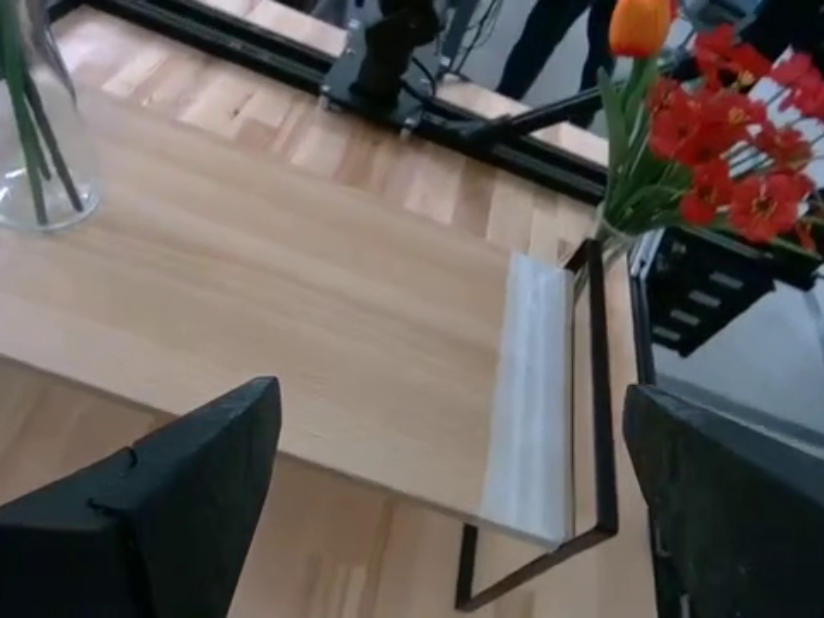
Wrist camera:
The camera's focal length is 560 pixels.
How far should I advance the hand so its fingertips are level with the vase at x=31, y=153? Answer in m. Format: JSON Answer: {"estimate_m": 0.181}
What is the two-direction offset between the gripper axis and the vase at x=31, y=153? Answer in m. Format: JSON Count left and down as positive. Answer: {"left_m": 0.195, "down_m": -0.037}
